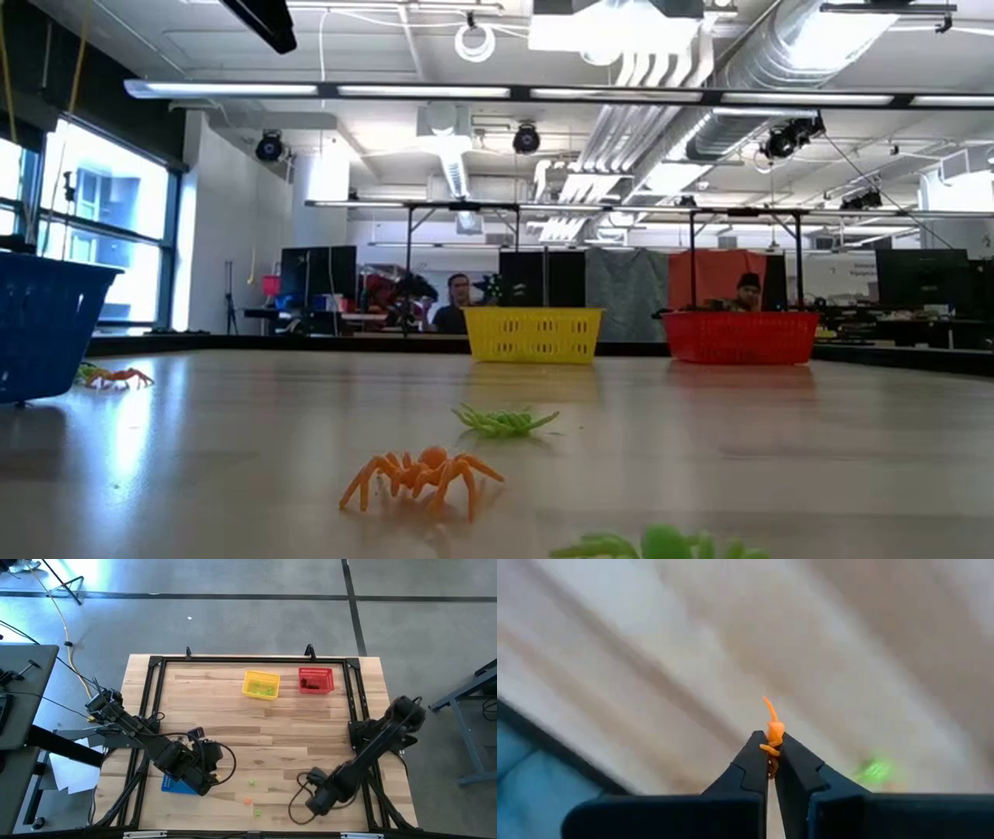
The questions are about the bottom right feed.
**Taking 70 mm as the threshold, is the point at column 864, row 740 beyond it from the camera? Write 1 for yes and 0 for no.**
1

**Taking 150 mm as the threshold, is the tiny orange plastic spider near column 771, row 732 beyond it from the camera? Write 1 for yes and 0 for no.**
0

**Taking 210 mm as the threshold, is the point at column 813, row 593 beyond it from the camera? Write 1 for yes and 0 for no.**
0

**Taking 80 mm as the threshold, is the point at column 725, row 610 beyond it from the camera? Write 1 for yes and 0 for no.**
1

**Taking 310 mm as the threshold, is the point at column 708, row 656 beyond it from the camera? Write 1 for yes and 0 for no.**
0

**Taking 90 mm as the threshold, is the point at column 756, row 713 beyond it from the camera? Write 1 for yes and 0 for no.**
1

